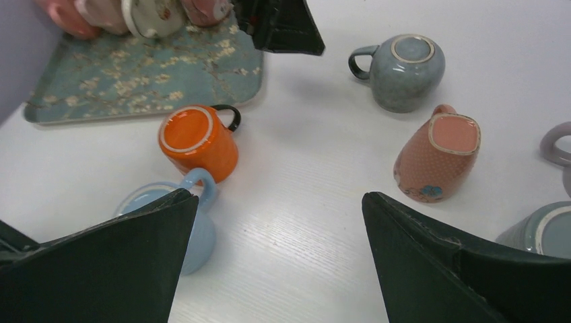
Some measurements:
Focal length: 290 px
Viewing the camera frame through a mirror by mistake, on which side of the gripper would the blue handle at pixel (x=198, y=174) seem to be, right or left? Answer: right
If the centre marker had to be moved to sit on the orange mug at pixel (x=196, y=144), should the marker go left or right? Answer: left
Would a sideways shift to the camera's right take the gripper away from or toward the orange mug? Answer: away from
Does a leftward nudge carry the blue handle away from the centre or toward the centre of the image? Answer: away from the centre
